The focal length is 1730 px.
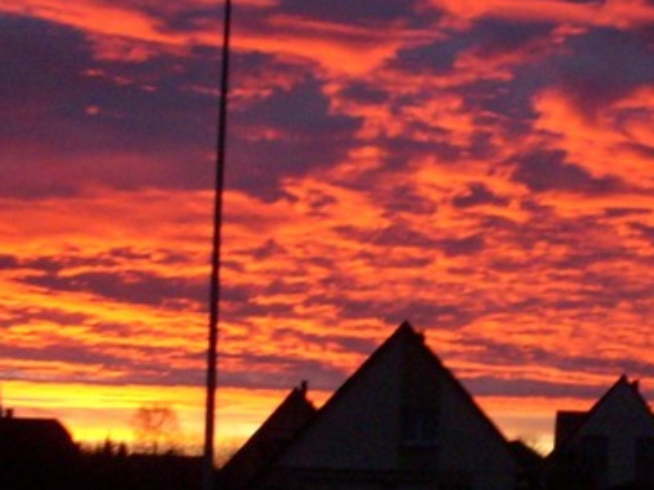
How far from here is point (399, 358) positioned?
190 ft

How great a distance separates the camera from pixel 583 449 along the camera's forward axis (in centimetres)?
7811

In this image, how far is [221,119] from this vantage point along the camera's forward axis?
4209 centimetres

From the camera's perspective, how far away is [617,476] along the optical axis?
78135 millimetres

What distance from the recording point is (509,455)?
58.0 meters

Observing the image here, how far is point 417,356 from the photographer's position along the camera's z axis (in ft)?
191

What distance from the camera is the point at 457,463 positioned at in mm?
57241

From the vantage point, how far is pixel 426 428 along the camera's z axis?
5783 centimetres

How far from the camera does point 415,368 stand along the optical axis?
57813 millimetres
